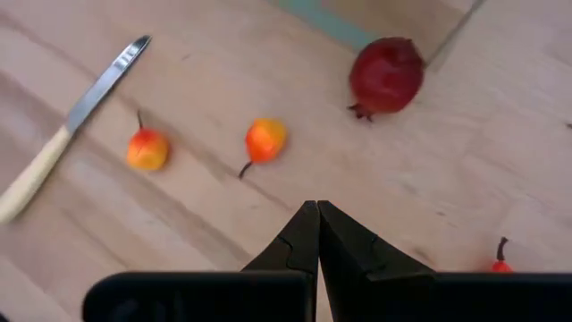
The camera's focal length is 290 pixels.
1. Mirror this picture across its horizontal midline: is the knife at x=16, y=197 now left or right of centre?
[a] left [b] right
[a] left
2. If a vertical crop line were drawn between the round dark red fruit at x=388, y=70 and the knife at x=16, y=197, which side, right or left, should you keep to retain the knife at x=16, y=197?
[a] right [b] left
[b] left
